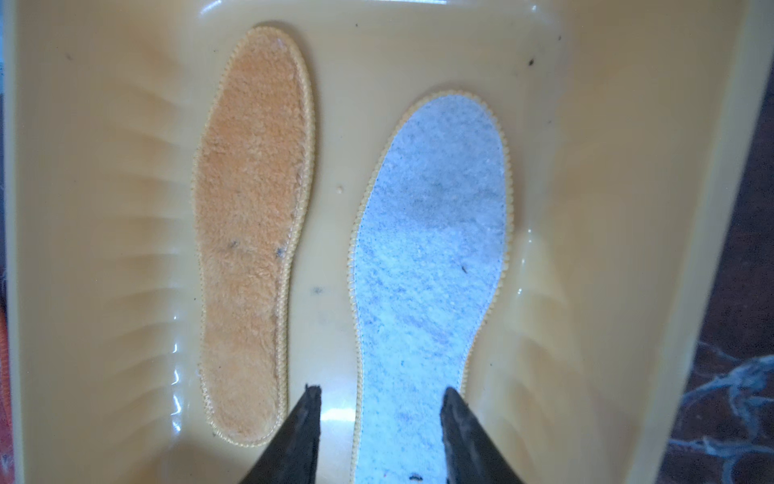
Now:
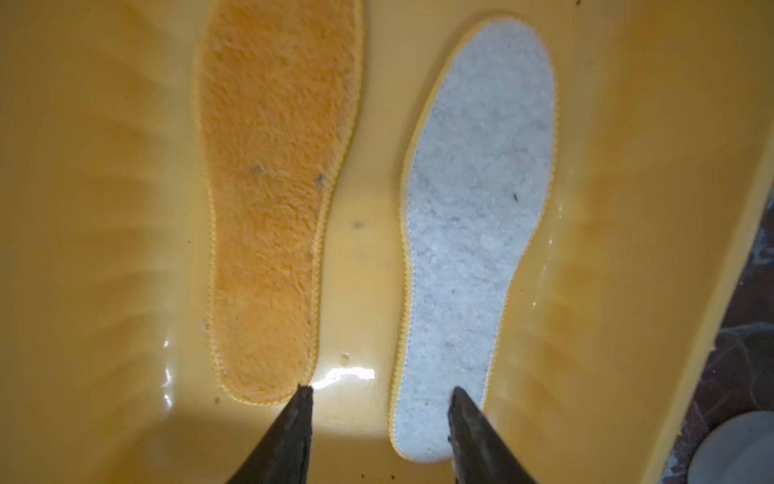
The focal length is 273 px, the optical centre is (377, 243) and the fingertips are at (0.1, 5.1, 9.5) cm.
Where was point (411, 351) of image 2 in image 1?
[365, 418]
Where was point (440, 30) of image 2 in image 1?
[382, 114]
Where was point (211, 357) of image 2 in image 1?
[203, 397]
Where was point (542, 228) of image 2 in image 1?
[501, 301]
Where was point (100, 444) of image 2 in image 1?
[121, 458]
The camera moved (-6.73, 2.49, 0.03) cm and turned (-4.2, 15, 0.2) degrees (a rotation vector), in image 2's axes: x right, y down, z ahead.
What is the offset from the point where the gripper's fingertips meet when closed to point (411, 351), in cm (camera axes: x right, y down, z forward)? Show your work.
Match in image 1: (365, 418)
Lens distortion: small
Without the rotation = (365, 418) rotated by (4.2, -15, -0.2) degrees = (294, 398)
Parallax in x = 294 - 411 = -117 px
Pixels from centre = 294 - 377 = -83 px
Depth = (focal length · move right - pixels from centre · move ahead) / parallax = (273 · (-6.73) - (-83) · 0.03) / (-117) = (-1837.29 - (-2.49)) / (-117) = -1834.8 / (-117) = 15.7 cm
Right of the camera ≈ 1.9 cm
Down from the camera ≈ 5.8 cm
Offset = (right, down, depth) - fingertips = (1.9, 5.8, 15.7) - (0.1, 5.1, 9.5) = (1.8, 0.7, 6.2) cm
If I closed now, would that point be between the fingertips? no
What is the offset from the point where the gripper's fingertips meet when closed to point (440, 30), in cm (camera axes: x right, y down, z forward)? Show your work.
Match in image 1: (382, 114)
Lens distortion: small
Without the rotation = (382, 114) rotated by (4.2, -15, -0.2) degrees = (307, 84)
Parallax in x = 307 - 440 = -133 px
Pixels from centre = 307 - 377 = -70 px
Depth = (focal length · move right - pixels from centre · move ahead) / parallax = (273 · (-6.73) - (-70) · 0.03) / (-133) = (-1837.29 - (-2.1)) / (-133) = -1835.19 / (-133) = 13.8 cm
Right of the camera ≈ 3.2 cm
Down from the camera ≈ -10.1 cm
Offset = (right, down, depth) - fingertips = (3.2, -10.1, 13.8) - (0.1, 5.1, 9.5) = (3.1, -15.2, 4.3) cm
If I closed now, would that point be between the fingertips? no
